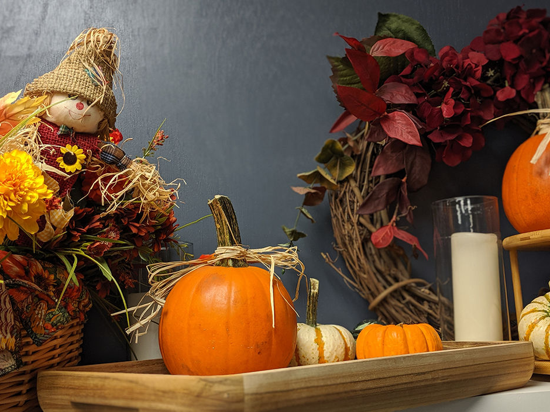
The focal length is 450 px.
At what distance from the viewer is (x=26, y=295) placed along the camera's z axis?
0.53 metres

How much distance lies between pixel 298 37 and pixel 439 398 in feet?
2.57

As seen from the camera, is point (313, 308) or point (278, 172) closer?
point (313, 308)

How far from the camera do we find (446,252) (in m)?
0.89

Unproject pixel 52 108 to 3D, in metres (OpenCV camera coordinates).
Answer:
(-0.31, -0.14, 0.63)

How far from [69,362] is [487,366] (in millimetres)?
570

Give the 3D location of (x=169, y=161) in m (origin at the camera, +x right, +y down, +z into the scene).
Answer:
(-0.21, -0.09, 0.92)

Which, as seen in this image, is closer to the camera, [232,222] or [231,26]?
[232,222]

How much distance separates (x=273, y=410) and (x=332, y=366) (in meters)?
0.08

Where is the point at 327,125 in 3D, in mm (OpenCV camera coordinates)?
(118, -180, 1012)

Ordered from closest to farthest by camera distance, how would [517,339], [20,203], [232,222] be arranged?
1. [20,203]
2. [232,222]
3. [517,339]

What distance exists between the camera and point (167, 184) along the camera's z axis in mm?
800

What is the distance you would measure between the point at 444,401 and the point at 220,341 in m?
0.30

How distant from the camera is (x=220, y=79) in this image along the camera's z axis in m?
0.97

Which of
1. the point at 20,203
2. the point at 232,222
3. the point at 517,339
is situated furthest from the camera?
the point at 517,339

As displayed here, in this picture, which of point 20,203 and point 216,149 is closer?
point 20,203

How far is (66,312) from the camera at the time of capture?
1.92ft

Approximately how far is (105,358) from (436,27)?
3.29ft

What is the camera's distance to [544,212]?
2.73 ft

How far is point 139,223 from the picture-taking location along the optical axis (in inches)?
26.4

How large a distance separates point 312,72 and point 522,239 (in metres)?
0.55

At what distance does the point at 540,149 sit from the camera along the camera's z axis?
0.82m

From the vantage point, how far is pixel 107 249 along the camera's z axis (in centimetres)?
61
